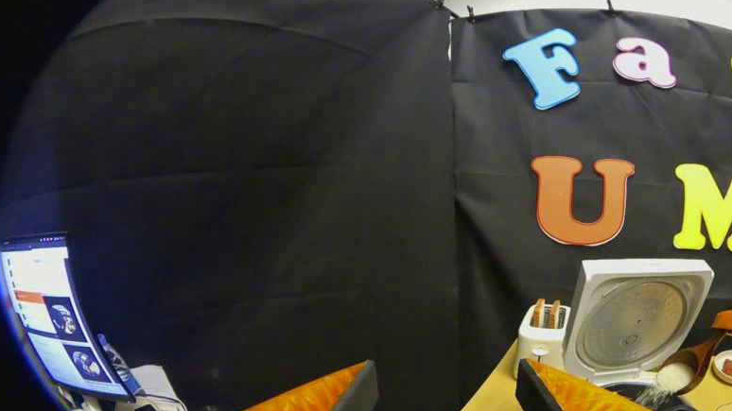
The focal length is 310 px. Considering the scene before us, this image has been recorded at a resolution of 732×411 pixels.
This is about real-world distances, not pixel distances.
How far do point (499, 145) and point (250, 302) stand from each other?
2.784ft

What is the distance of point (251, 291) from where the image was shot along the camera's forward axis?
1.984 ft

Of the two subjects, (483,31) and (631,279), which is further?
(483,31)

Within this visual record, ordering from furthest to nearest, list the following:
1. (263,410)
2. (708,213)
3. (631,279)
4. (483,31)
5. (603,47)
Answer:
(483,31) > (603,47) > (708,213) > (631,279) > (263,410)

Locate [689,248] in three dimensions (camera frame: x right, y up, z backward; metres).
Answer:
(0.873, -0.111, -0.460)

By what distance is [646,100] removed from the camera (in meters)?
0.56

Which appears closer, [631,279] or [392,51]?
[631,279]

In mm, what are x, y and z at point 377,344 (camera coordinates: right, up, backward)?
(11, -430, -756)

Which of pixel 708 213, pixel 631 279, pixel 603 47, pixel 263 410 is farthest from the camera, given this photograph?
pixel 603 47

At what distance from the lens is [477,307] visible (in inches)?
35.08

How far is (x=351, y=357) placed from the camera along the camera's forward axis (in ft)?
2.34

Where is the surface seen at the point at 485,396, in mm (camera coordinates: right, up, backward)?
(226, -469, -490)

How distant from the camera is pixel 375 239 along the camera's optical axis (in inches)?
30.36

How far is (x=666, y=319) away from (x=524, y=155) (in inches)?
27.20

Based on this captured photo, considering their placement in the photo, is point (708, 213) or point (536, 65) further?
point (536, 65)

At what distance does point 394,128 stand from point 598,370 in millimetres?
791

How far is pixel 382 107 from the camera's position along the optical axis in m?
0.78

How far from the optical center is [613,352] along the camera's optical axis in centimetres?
28.7

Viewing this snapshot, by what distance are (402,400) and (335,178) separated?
0.79 meters

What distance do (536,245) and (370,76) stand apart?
2.402 ft

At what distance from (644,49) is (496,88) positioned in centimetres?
55.3

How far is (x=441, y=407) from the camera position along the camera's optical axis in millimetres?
864

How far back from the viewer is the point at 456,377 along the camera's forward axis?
0.91m
